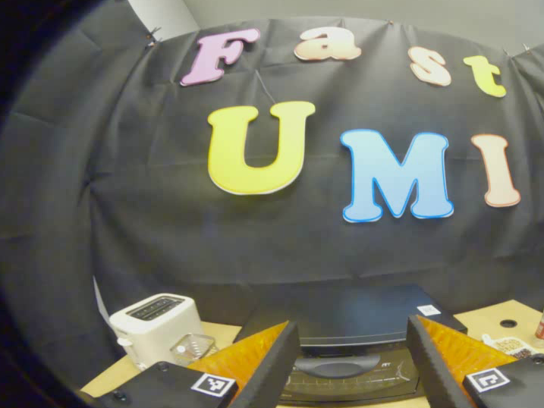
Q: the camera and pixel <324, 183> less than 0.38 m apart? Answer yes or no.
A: no
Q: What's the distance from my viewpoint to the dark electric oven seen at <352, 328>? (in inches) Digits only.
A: 12.4
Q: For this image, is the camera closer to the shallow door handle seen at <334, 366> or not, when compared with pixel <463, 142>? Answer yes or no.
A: yes
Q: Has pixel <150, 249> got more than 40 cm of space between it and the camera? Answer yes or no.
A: yes
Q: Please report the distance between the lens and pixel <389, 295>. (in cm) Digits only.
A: 42.4
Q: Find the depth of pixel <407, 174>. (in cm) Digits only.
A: 65.2
